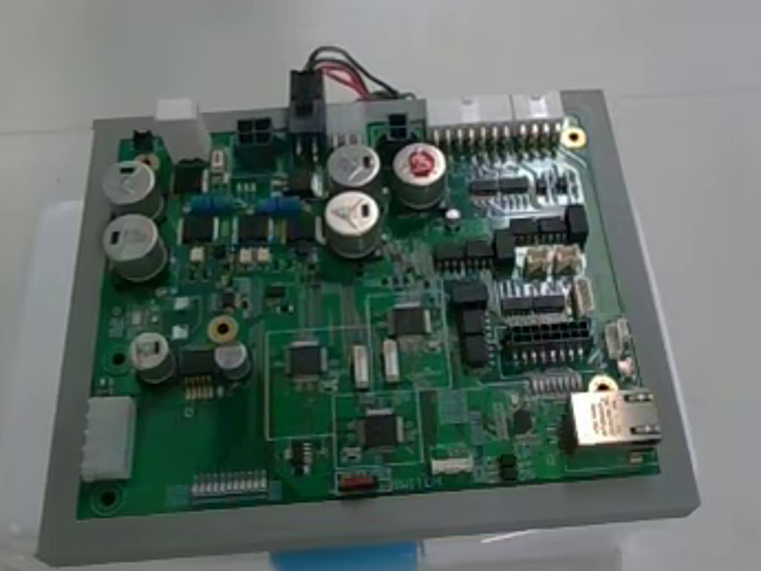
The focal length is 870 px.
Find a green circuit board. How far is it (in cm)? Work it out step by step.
Location: (479, 338)
Edges: (97, 328), (621, 300)
Apparent size = √((621 − 97)² + (328 − 300)²) = 525 px
Real size ≈ 16.9 cm
Depth = focal length × real size ÷ apparent size = 870 × 16.9 ÷ 525 = 28.0 cm
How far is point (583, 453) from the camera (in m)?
0.254
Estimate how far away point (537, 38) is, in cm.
54.2
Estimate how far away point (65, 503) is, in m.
0.250
